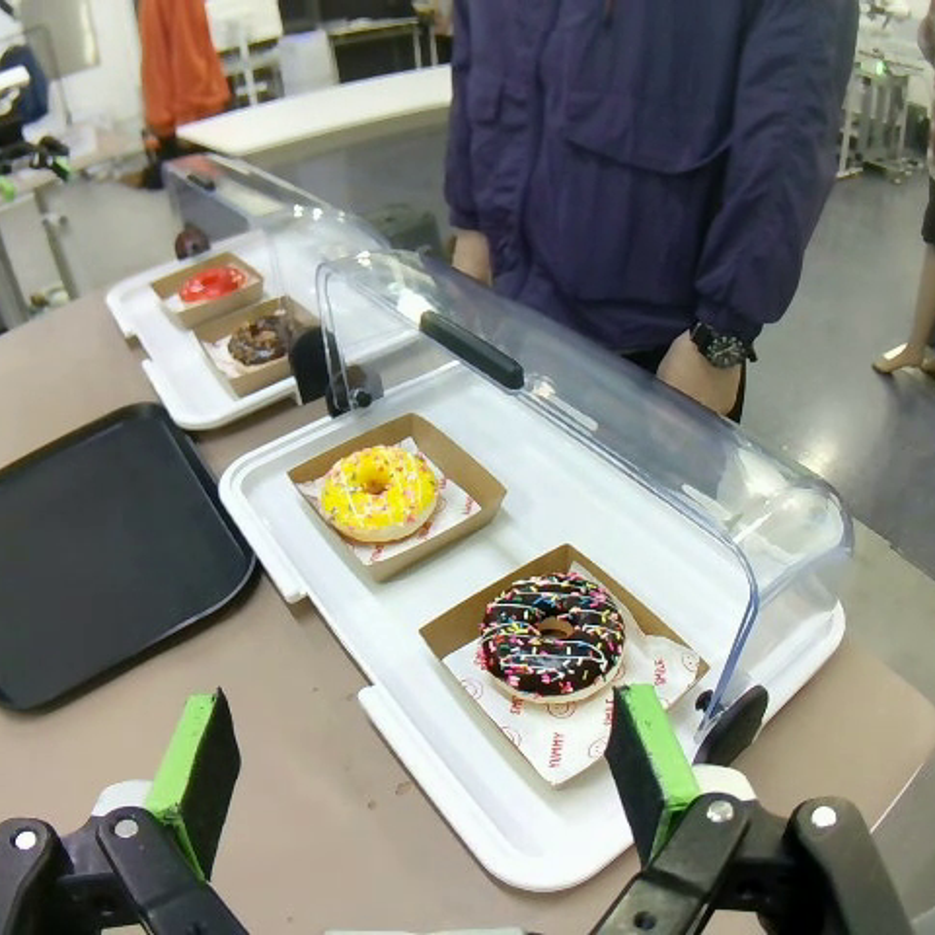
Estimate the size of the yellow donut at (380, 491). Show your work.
True span ≈ 9.2 cm
Edges: (322, 494), (437, 494)
Span in the image = 437 - 322 = 115 px
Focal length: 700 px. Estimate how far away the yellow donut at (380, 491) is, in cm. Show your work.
Distance = focal length * true span / span in the image = 700 * 9.2 / 115 = 56.0 cm
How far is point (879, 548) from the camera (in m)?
1.538
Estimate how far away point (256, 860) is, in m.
0.368
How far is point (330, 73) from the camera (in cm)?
371.5
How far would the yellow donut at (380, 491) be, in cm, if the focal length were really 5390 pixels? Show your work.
Distance = focal length * true span / span in the image = 5390 * 9.2 / 115 = 431.2 cm
